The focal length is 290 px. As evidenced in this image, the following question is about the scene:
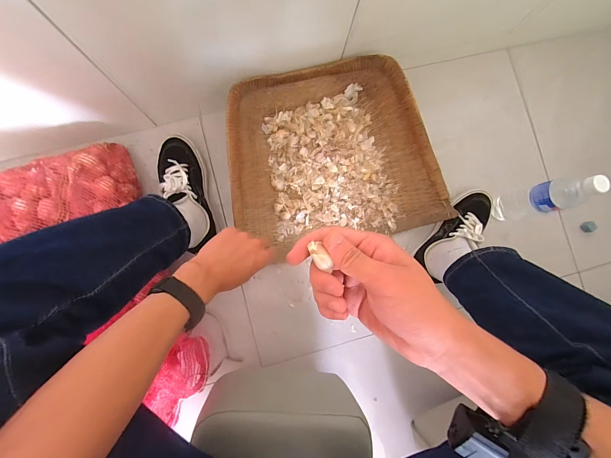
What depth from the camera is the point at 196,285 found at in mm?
351

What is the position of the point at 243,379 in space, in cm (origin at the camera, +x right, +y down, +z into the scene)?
(-11.7, 28.5, 53.8)

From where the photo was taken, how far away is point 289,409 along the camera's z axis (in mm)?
480

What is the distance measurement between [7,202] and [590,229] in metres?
1.207

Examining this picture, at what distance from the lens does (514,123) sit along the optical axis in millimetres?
730

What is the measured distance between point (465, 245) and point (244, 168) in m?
0.463

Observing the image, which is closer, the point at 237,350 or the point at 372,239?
the point at 372,239

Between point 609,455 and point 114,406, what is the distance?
1.064 feet

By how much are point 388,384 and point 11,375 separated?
637 mm

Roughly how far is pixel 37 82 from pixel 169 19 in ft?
0.778

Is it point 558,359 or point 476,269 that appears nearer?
point 558,359

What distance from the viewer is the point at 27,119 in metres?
0.599

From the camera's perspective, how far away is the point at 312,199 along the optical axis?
2.139 ft

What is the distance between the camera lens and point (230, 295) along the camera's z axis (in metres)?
0.636

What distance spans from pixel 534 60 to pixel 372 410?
926 mm

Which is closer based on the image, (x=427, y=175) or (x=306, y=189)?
(x=427, y=175)

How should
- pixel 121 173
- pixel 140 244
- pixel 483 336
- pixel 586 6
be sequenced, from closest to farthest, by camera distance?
pixel 483 336, pixel 140 244, pixel 121 173, pixel 586 6

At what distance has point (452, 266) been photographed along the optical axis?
54.1 cm

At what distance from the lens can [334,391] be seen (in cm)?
51.7

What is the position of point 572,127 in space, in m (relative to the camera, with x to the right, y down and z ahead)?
(0.656, -0.249, 0.701)

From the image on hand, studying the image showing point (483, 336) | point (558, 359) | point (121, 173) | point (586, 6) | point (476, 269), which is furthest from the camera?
point (586, 6)

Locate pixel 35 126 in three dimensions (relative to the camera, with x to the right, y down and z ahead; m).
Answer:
(-0.582, -0.220, 0.615)

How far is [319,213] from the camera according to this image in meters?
0.655
